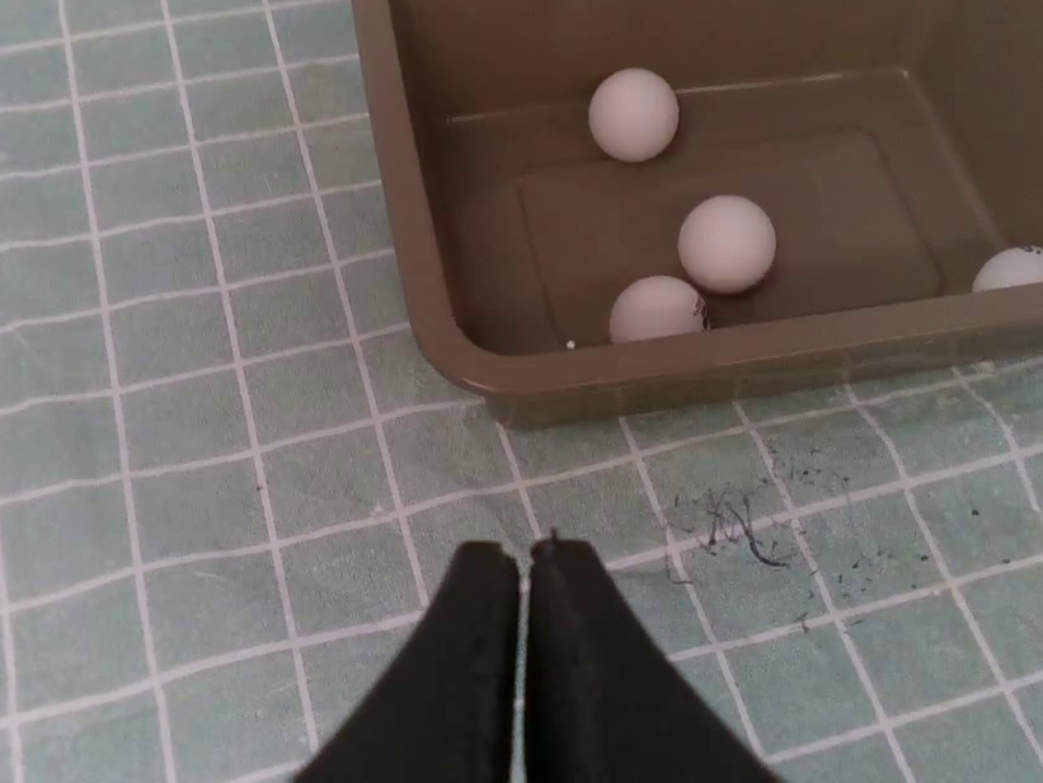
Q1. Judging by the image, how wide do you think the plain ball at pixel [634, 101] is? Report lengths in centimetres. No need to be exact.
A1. ~4 centimetres

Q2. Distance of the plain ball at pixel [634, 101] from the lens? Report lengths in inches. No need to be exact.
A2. ~20 inches

